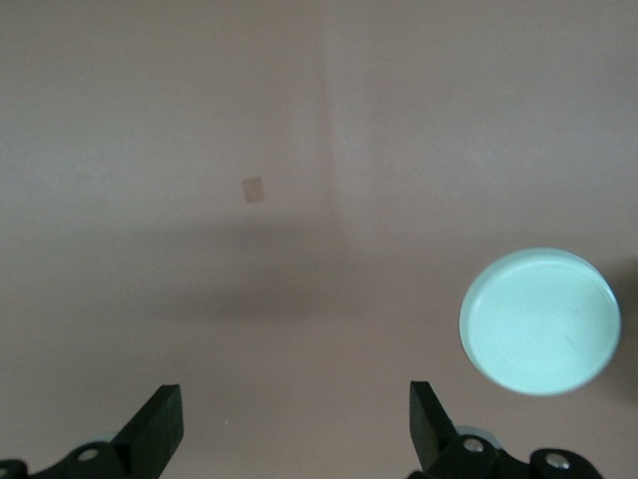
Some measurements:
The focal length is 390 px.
- Distance of pixel (555, 177) from the lens in centimetres?
= 43.5
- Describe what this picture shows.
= A pale turquoise round dish sits on a plain, light brownish surface, with two black gripper fingers reaching in from the bottom edge and a small tan square farther back.
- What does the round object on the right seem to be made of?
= It seems to be made of plastic.
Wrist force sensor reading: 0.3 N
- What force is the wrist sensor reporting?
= The wrist sensor is reporting 0.3 N.
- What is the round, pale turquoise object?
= It looks like a plate or a shallow dish.
